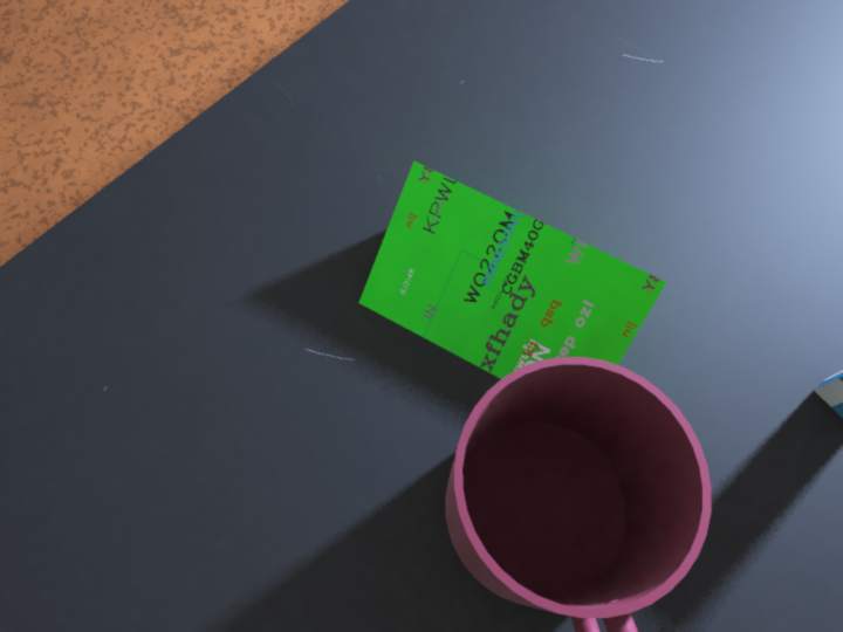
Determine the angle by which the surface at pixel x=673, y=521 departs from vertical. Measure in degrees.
Roughly 0 degrees

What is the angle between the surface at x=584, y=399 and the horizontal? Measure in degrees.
Roughly 90 degrees

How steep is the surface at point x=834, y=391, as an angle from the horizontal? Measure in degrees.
Roughly 90 degrees

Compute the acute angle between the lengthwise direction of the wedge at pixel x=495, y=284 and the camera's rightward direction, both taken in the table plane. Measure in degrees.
Roughly 30 degrees

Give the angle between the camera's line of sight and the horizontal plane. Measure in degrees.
Roughly 69 degrees

